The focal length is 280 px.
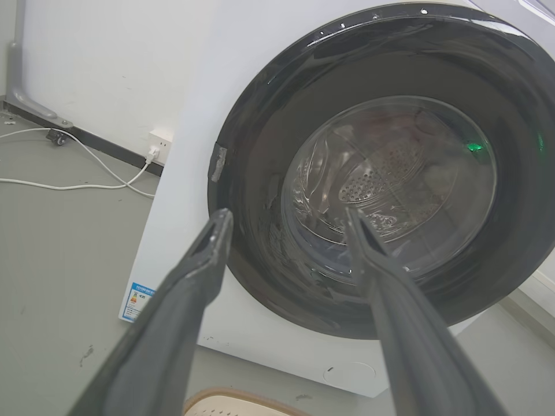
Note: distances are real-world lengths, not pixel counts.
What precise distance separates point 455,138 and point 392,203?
0.445 feet

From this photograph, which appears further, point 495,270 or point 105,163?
point 105,163

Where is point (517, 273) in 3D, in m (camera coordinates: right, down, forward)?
(0.368, 0.102, 0.409)

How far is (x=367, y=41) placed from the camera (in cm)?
29.0

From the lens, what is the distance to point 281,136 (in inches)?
13.90

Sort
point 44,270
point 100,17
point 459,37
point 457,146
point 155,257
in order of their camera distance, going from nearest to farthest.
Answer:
1. point 459,37
2. point 457,146
3. point 155,257
4. point 44,270
5. point 100,17

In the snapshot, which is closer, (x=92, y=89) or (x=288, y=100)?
(x=288, y=100)

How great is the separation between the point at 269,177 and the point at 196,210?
128 millimetres

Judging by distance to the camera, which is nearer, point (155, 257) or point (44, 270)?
point (155, 257)

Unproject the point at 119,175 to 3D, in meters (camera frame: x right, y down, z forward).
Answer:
(-0.550, -0.114, 1.009)

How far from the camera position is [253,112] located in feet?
1.088

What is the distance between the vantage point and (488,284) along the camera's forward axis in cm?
43.0

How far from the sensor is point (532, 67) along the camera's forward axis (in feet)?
0.903

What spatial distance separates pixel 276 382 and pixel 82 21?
1.126m

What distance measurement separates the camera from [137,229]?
33.17 inches

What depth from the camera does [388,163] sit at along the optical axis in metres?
0.418

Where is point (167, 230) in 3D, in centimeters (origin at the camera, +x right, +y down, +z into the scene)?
(-17.2, 3.5, 45.7)

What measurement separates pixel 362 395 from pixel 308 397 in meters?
0.159

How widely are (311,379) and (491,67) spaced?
26.69 inches

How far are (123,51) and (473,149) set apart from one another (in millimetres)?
993

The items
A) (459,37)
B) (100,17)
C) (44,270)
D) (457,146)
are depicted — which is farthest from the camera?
(100,17)

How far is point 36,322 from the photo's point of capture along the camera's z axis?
54.7cm

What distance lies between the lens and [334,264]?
1.589 feet
